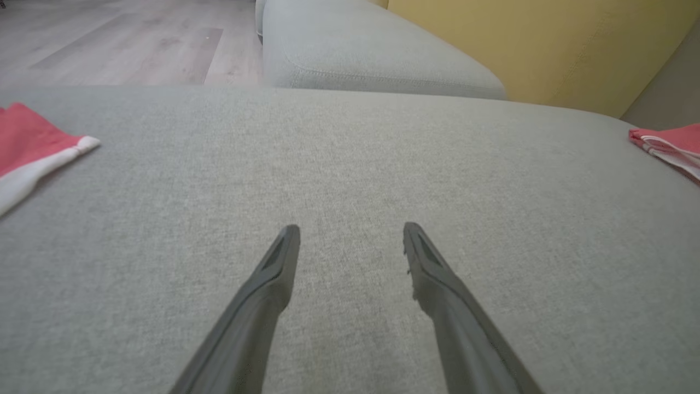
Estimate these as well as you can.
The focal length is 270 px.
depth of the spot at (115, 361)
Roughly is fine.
10 centimetres
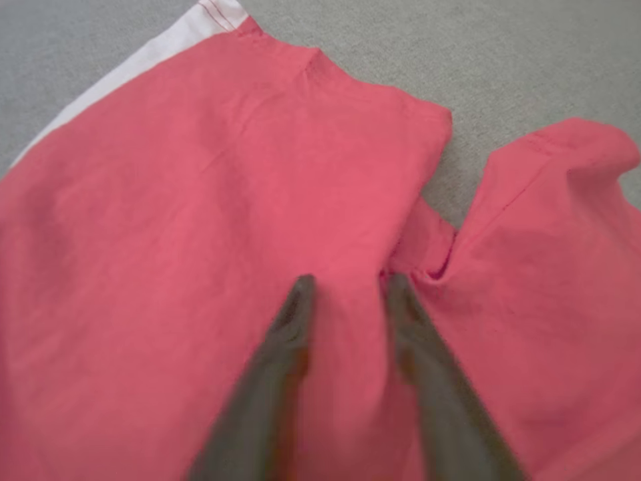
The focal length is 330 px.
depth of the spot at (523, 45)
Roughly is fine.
20 centimetres
